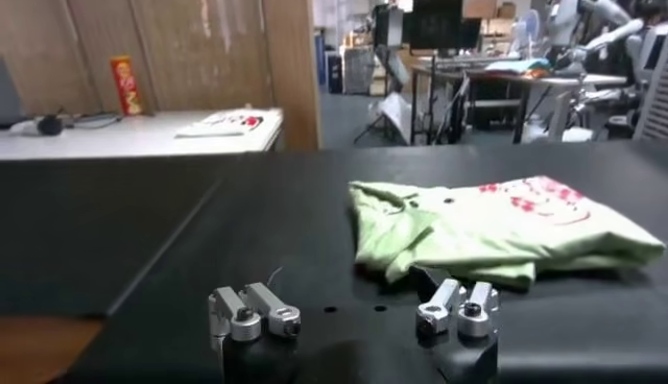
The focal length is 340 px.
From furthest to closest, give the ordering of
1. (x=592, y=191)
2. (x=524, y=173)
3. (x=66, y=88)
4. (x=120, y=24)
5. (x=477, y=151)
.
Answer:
(x=66, y=88), (x=120, y=24), (x=477, y=151), (x=524, y=173), (x=592, y=191)

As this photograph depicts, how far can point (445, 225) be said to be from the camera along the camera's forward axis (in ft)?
1.271

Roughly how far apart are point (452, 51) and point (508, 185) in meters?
4.023

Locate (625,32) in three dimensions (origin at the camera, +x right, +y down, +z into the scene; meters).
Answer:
(1.935, -1.063, 2.260)

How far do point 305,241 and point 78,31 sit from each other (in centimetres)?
154.7

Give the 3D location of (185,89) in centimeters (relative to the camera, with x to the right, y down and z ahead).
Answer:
(-63.8, -44.4, 145.9)

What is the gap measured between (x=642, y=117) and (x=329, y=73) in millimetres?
6080

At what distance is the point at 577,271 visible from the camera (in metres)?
0.359

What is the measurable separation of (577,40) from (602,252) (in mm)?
3004

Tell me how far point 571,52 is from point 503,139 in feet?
3.847

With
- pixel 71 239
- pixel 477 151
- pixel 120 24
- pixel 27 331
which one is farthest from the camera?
pixel 120 24

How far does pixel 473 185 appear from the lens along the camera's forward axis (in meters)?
0.583

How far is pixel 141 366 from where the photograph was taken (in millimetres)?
275

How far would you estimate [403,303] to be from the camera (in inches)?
13.11

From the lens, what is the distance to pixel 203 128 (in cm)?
99.1

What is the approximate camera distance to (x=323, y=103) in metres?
5.650

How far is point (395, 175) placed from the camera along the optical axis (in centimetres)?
63.4

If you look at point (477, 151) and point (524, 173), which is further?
point (477, 151)

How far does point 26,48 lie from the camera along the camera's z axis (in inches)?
58.23

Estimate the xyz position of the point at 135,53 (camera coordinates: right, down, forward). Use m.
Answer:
(-0.802, -0.560, 1.368)

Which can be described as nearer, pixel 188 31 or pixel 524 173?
pixel 524 173

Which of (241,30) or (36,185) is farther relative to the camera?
(241,30)

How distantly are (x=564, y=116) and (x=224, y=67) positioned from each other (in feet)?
5.545
